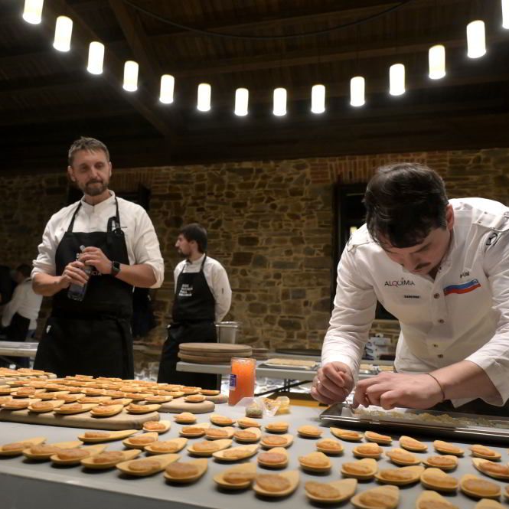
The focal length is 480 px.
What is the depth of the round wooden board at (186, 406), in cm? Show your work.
Edges: (160, 405), (215, 407)
Physical size ≈ 12.7 cm
Apparent size = √((215 - 160)² + (407 - 405)²) = 55 px
Distance = focal length × physical size / apparent size = 480 × 12.7 / 55 = 110.8 cm
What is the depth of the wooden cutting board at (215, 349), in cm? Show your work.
Edges: (178, 346), (252, 349)
Physical size ≈ 39.6 cm
Apparent size = √((252 - 178)² + (349 - 346)²) = 74 px
Distance = focal length × physical size / apparent size = 480 × 39.6 / 74 = 256.9 cm
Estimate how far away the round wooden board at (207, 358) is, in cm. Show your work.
Edges: (178, 357), (230, 360)
Physical size ≈ 28.2 cm
Apparent size = √((230 - 178)² + (360 - 357)²) = 52 px
Distance = focal length × physical size / apparent size = 480 × 28.2 / 52 = 260.3 cm
